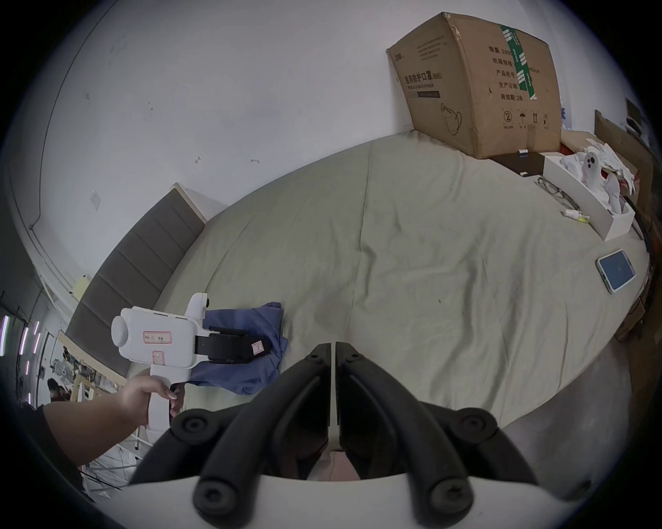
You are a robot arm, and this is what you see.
**How far away from the viewer does pixel 235,222 sit?**
I'd estimate 83.3 cm.

**Is pixel 445,379 more than 31 cm from where the picture was taken? Reply YES or NO.**
NO

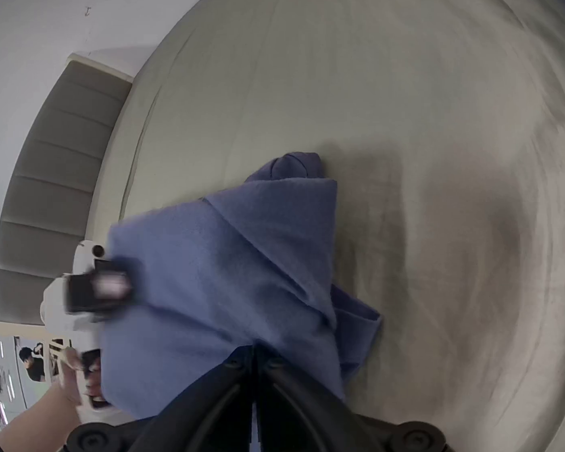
**How far away from the viewer does pixel 355,104 sit?**
I'd estimate 10.8 cm.

**Is pixel 282,344 more than 10 cm from where the picture was taken? Reply YES or NO.**
NO

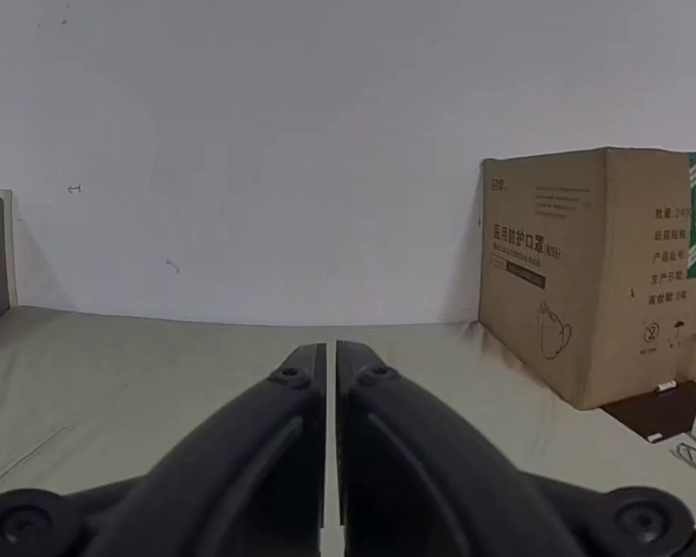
**How far away from the viewer does pixel 148,202 sit?**
I'd estimate 117.4 cm.

**Is pixel 432,261 more than 300 cm from where the picture was taken? Reply YES or NO.**
NO

